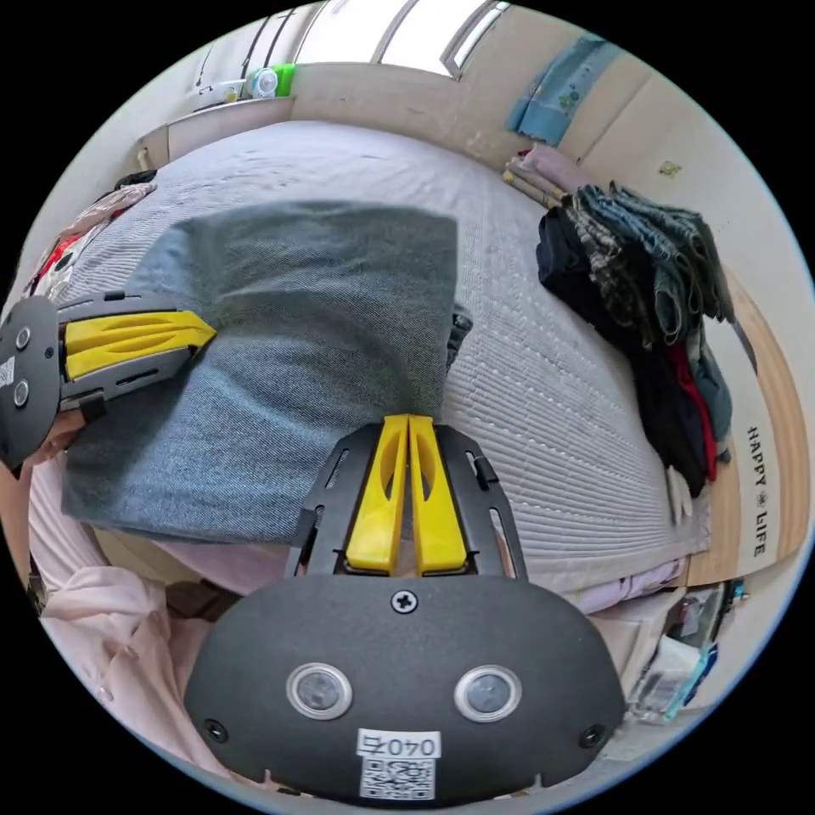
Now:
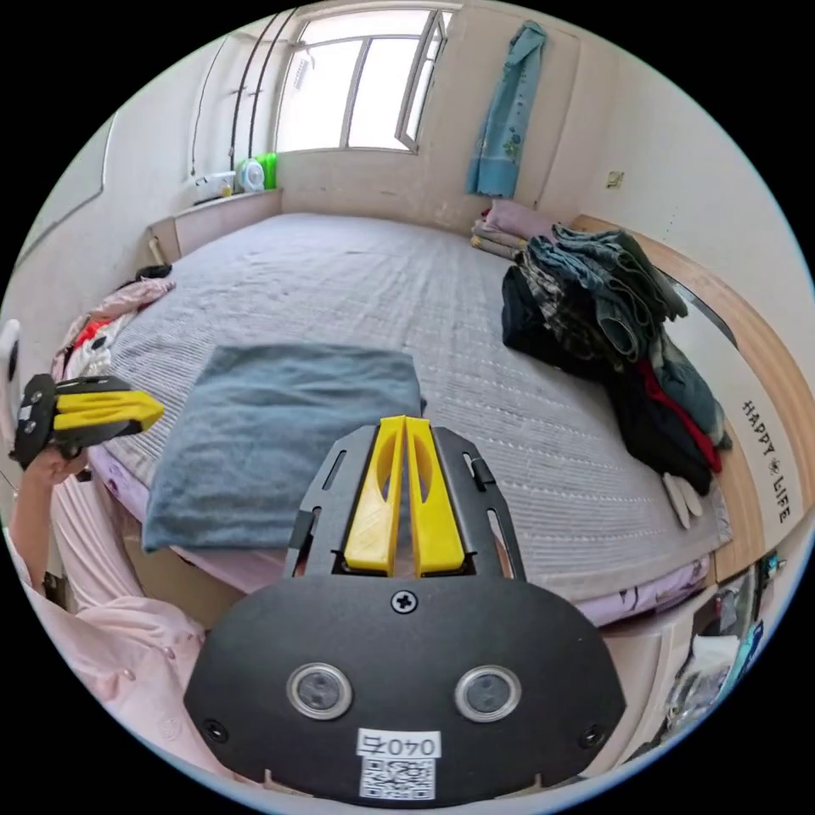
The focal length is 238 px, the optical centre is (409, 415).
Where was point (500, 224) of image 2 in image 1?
[538, 167]
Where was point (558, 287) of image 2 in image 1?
[614, 241]
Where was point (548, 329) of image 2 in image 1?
[592, 281]
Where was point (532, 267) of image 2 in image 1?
[582, 214]
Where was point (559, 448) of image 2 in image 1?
[593, 414]
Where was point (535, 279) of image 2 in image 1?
[584, 226]
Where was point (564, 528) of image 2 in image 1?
[591, 507]
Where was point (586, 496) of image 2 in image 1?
[611, 473]
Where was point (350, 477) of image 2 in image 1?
moved
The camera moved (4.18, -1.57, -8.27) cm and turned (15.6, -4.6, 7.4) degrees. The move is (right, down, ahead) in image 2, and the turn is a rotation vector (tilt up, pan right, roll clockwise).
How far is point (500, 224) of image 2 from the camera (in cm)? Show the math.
In image 1: (538, 167)
Lens distortion: too large to triangulate
Depth ≈ 101.0 cm
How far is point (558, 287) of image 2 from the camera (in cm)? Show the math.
In image 1: (614, 241)
Lens distortion: too large to triangulate
Depth ≈ 38.5 cm
